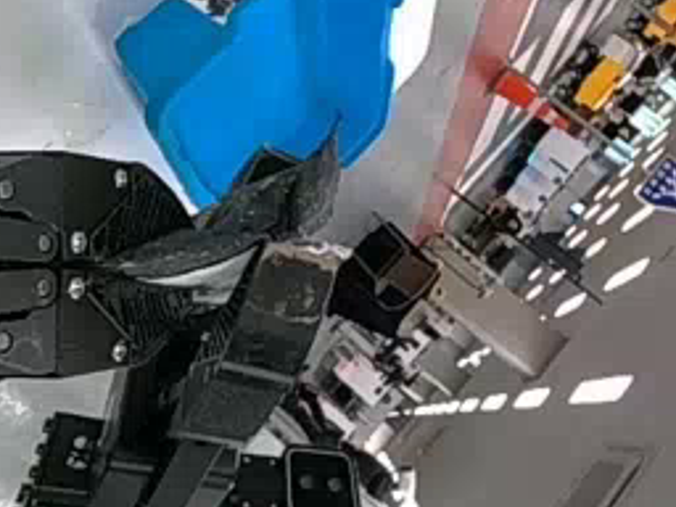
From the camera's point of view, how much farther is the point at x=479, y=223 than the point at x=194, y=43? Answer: 29.1ft.
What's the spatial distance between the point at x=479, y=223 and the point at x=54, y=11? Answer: 30.3ft.
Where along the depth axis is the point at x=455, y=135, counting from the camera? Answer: 17.5ft.
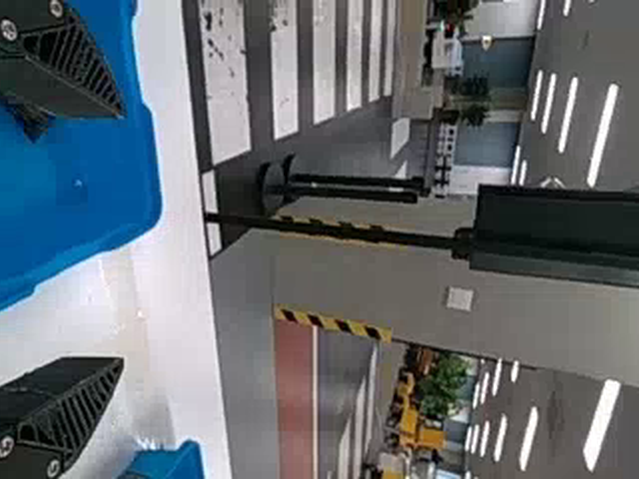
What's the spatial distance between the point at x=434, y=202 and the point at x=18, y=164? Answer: 9.3ft.
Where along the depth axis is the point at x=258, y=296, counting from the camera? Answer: 8.9ft.
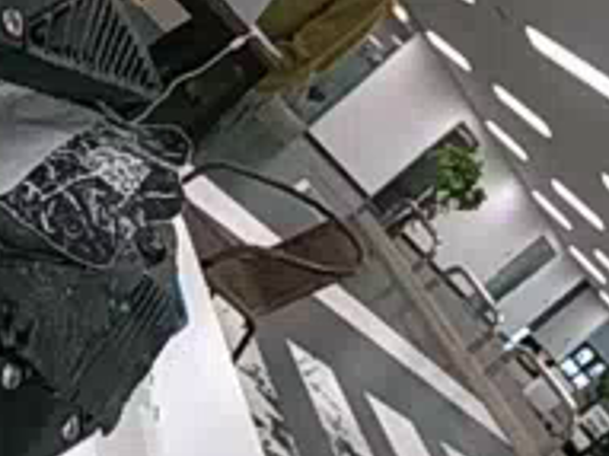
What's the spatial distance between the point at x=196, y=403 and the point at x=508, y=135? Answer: 24.6ft.
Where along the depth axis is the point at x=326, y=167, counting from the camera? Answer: 22.3ft.
